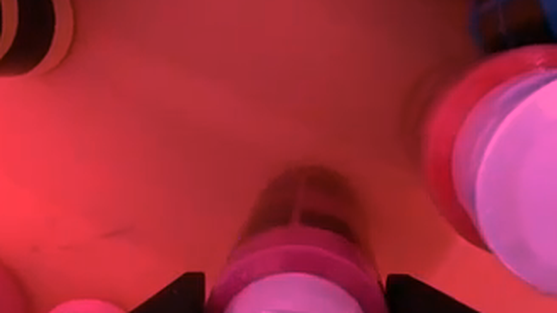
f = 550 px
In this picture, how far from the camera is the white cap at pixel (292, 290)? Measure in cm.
8.2 centimeters.
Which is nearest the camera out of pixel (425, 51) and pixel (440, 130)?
Pixel (440, 130).
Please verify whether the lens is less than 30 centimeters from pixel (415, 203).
Yep.
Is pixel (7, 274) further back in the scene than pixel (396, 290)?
Yep.
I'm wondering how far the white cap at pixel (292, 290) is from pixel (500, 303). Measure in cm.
10.8 centimeters.
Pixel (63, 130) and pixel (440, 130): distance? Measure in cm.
13.0 centimeters.
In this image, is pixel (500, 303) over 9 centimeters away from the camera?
Yep.
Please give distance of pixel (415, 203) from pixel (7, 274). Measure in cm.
13.9 centimeters.
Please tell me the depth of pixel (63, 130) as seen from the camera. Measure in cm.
17.8 centimeters.
